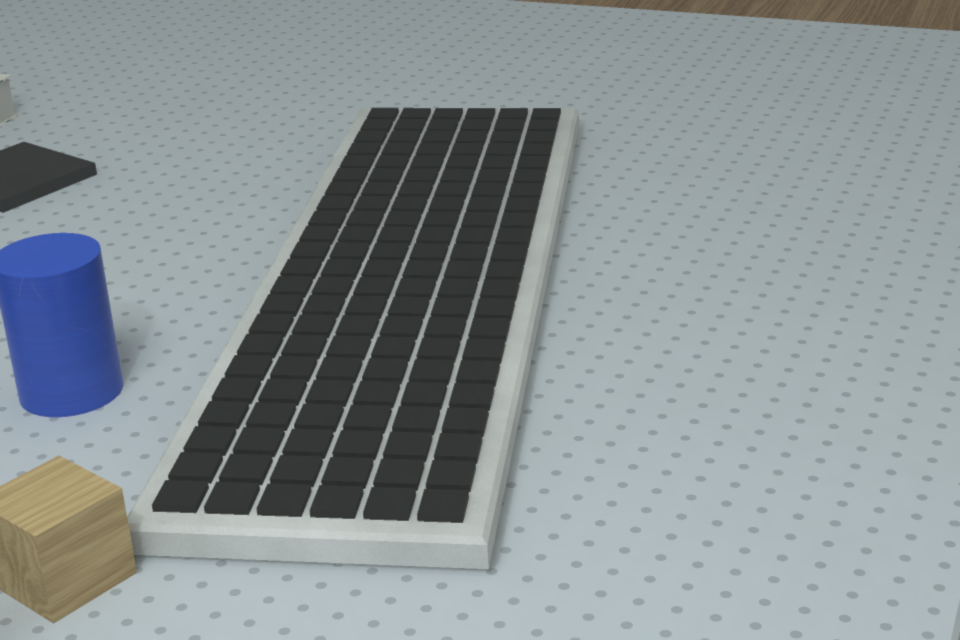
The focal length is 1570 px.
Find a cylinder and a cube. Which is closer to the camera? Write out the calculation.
Cylinder: at (59, 324), depth ≈ 62.8 cm
Cube: at (62, 538), depth ≈ 51.7 cm
Compare the depths: 51.7 < 62.8
Closer to the camera: cube
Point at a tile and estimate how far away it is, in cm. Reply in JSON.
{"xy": [37, 173], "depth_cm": 87.5}
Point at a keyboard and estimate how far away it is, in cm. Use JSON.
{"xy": [377, 355], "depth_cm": 64.7}
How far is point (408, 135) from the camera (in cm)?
87.6
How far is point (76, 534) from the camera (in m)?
0.52
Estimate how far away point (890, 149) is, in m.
0.87
